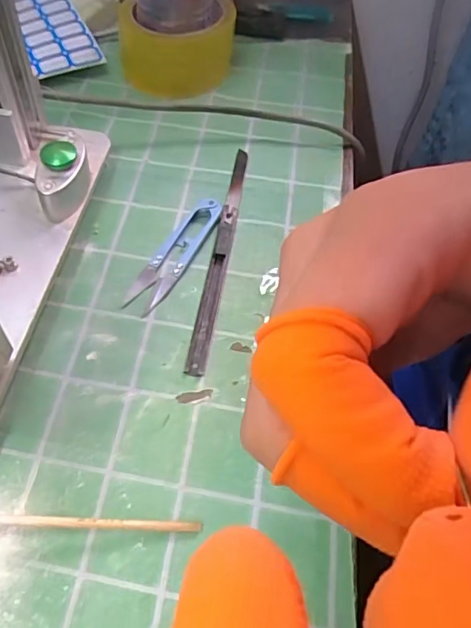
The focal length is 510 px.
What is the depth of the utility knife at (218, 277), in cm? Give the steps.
Edge pixels: (242, 149), (192, 377)
True span parallel to the image plane ≈ 15.9 cm
Apparent span = sqrt((242 - 192)^2 + (377 - 149)^2) = 233 px
Distance from the camera = focal length * true span / apparent span = 510 * 15.9 / 233 = 34.8 cm
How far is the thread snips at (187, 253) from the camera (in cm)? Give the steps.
Edge pixels: (208, 199), (124, 308)
True span parallel to the image plane ≈ 9.2 cm
Apparent span = sqrt((208 - 124)^2 + (308 - 199)^2) = 138 px
Distance from the camera = focal length * true span / apparent span = 510 * 9.2 / 138 = 34.0 cm
